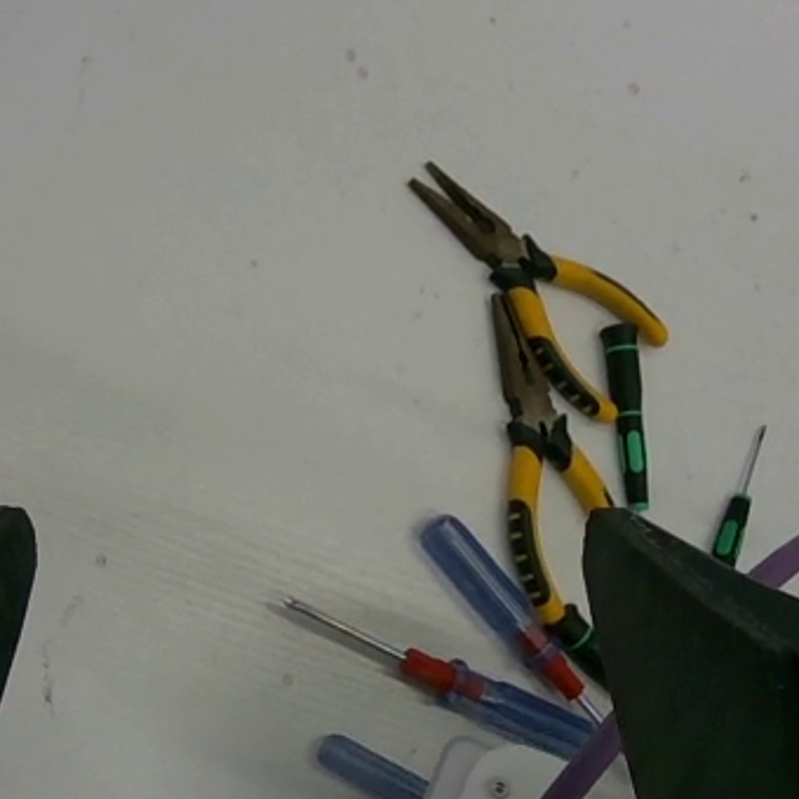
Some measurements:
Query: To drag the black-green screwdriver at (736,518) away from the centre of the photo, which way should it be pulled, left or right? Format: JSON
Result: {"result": "right"}
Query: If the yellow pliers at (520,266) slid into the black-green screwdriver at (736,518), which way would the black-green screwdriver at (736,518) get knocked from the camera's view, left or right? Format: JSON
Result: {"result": "right"}
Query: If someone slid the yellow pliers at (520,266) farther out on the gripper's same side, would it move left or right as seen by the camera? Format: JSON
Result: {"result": "right"}
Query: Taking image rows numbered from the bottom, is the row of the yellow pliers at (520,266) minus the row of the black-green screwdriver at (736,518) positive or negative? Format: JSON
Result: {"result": "positive"}
